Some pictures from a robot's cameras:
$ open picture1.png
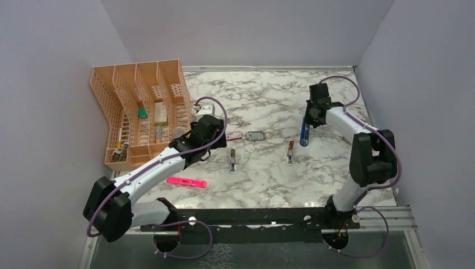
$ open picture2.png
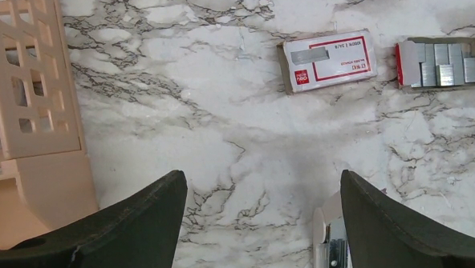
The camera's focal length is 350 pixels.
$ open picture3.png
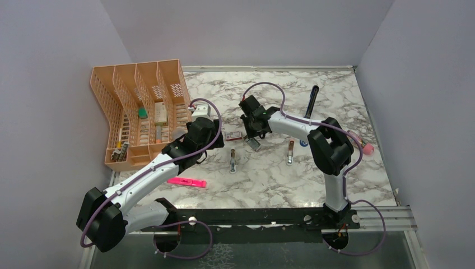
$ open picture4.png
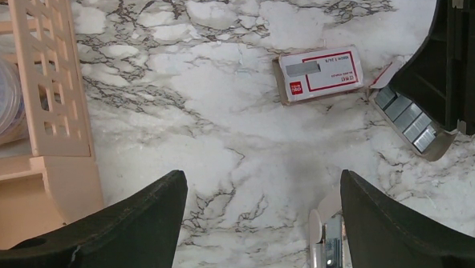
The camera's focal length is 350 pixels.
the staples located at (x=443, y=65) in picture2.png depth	26.3 cm
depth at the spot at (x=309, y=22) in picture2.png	26.3 cm
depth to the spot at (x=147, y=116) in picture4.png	27.3 cm
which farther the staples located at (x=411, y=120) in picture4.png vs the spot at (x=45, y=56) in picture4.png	The staples located at (x=411, y=120) in picture4.png
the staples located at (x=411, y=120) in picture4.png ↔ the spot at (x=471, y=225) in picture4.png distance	11.7 cm
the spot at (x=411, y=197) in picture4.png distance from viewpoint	29.2 cm
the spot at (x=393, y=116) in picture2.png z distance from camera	26.8 cm
